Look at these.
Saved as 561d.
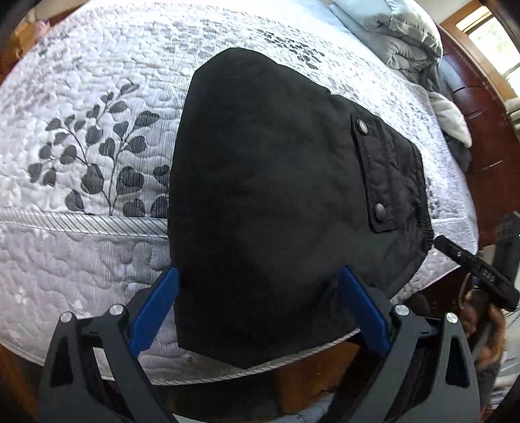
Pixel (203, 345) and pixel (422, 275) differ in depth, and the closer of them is pixel (203, 345).
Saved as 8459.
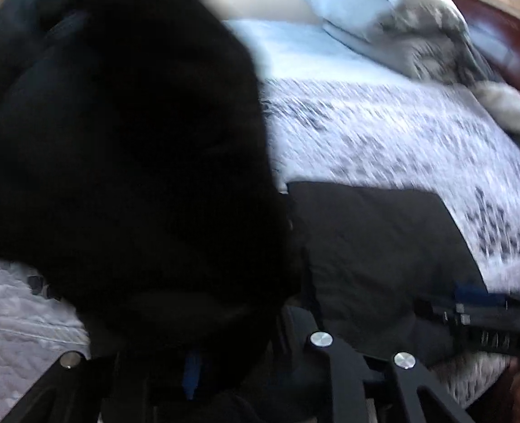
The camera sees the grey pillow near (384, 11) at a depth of 79.4 cm.
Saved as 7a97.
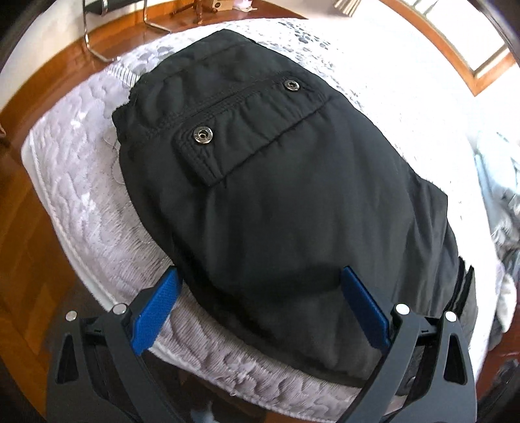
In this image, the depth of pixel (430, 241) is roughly 15.7 cm.
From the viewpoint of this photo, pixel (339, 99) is 14.7 cm away.
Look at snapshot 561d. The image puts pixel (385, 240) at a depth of 16.3 cm.
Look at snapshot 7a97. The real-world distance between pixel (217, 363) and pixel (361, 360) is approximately 10.8 cm.
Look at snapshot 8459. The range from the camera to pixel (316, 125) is 49.7 cm.
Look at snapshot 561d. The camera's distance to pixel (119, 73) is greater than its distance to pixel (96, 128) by 2.7 cm.
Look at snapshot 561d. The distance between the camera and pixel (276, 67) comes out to 14.4 cm.
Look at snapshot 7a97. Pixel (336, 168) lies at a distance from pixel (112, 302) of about 18.4 cm.
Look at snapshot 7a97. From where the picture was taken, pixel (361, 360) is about 10.6 cm away.
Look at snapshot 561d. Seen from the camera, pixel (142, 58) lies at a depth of 19.6 cm.
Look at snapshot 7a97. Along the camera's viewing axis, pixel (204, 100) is 11.3 cm out.
